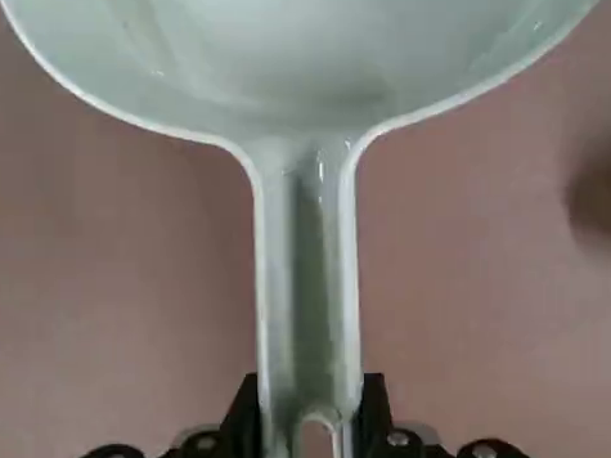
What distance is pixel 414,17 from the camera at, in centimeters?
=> 18.3cm
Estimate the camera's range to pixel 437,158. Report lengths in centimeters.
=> 49.2cm
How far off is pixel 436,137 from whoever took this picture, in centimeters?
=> 49.0cm
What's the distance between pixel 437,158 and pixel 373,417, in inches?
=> 16.0in
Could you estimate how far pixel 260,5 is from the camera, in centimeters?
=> 19.0cm
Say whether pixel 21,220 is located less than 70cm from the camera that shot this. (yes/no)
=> yes
